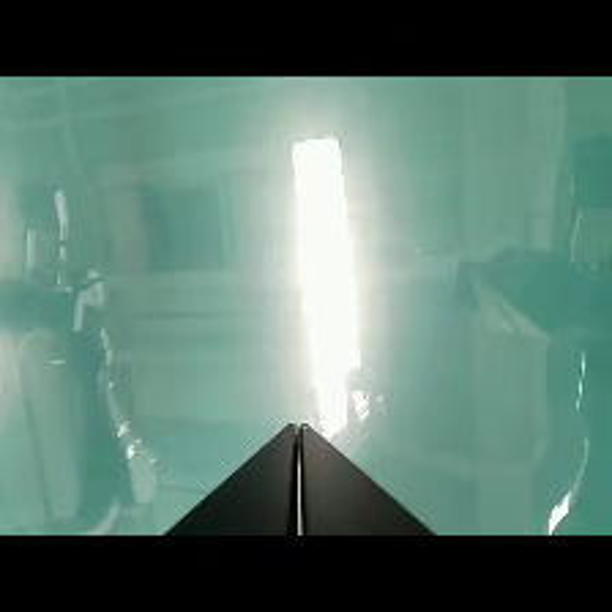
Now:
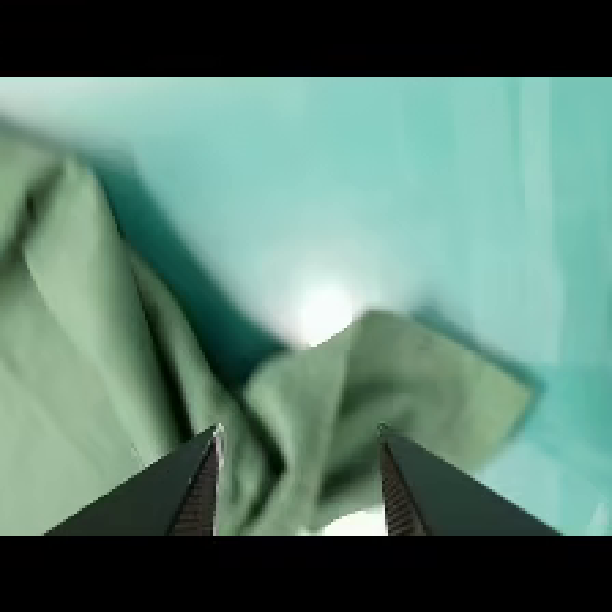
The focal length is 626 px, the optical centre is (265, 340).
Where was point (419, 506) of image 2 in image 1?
on the gripper
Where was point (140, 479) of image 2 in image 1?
on the gripper
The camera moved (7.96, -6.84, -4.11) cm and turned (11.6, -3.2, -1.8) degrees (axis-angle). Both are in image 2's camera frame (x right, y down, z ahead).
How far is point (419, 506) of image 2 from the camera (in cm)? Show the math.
Match in image 1: it moves with the camera, so can't triangulate
Estimated depth ≈ 12.4 cm
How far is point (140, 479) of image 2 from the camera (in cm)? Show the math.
Match in image 1: it moves with the camera, so can't triangulate
Estimated depth ≈ 13.0 cm
